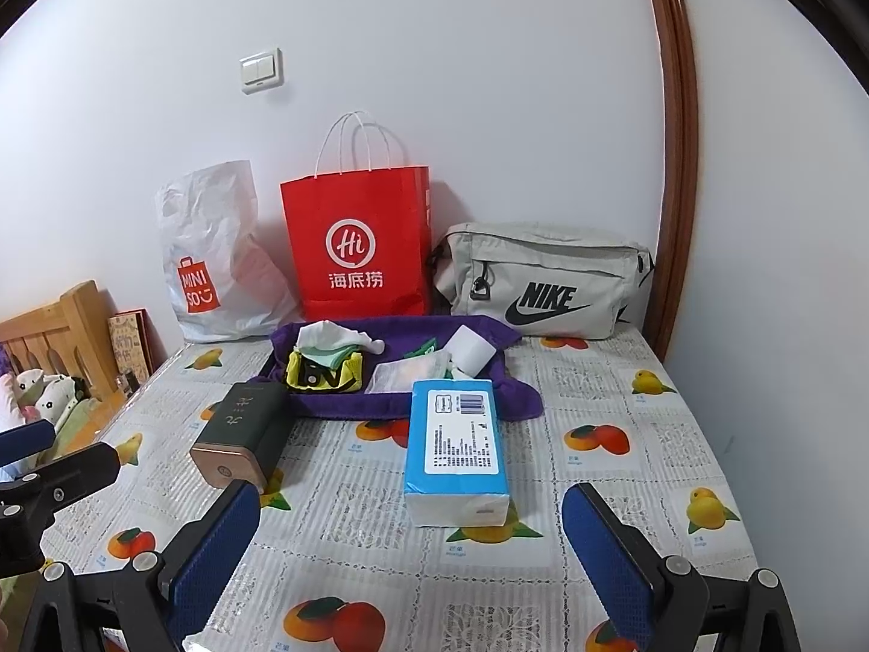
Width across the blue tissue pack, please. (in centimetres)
8.5 centimeters wide.
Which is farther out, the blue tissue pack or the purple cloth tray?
The purple cloth tray, it's more distant.
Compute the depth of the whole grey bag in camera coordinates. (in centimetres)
I'd estimate 54.9 centimeters.
